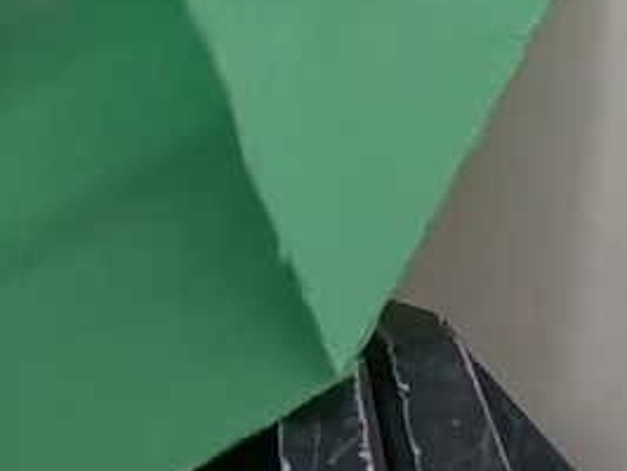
1. Find the distance between pixel 199,410 and the camera.
70 millimetres.
2. Give the depth of pixel 439,394 relative to the camera.
69 millimetres.
3. Pixel 284,377 is how far from the camera?
70 millimetres.
4. From this vantage point, how far off is pixel 314,429?
67 millimetres.
5. depth of pixel 331,387
70 millimetres.
